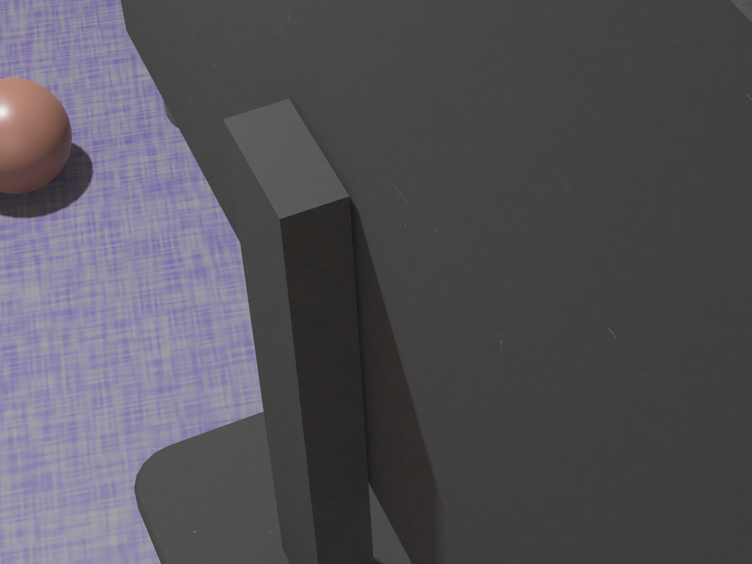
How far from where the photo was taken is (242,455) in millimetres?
808

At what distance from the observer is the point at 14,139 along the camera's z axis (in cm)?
90.9

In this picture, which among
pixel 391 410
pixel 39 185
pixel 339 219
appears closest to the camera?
pixel 339 219

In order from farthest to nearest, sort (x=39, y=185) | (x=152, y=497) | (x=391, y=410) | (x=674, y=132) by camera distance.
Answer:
(x=39, y=185) > (x=152, y=497) > (x=391, y=410) > (x=674, y=132)

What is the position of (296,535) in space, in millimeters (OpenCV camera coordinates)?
(-35, 112, 719)

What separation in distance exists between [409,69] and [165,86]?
393mm

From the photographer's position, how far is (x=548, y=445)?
43.7 cm

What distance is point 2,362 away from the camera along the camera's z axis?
868 millimetres

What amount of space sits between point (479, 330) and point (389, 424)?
0.15m

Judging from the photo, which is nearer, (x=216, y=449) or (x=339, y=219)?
(x=339, y=219)

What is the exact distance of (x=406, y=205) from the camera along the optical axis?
19.29 inches

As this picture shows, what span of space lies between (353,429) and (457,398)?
135 mm

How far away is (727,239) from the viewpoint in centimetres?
30.2

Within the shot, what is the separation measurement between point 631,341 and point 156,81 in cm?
52.0

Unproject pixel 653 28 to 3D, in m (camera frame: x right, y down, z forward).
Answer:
(0.052, -0.047, 0.302)

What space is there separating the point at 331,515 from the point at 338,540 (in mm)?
20

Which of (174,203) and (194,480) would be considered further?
(174,203)

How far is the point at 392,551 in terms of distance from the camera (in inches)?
30.19

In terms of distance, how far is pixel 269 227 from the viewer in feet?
1.83

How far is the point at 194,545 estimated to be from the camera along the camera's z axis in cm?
77.3

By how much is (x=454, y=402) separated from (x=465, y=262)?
0.07m

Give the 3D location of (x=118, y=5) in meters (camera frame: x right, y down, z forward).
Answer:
(-0.170, -0.182, 1.075)

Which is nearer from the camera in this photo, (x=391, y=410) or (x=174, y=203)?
(x=391, y=410)
